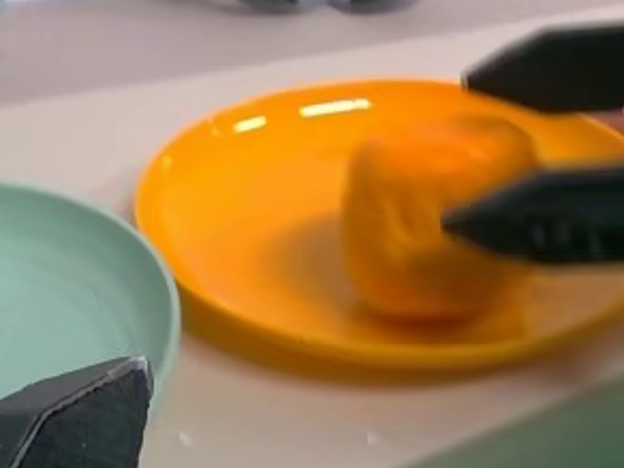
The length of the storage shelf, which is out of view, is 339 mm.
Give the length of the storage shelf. 339 mm
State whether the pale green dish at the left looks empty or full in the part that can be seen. The visible part of the pale green dish looks empty.
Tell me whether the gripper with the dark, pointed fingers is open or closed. Open
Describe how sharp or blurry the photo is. The photo is rather soft and blurry.
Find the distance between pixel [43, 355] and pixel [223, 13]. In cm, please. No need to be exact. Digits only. 37
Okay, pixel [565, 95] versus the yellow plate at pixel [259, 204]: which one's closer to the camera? pixel [565, 95]
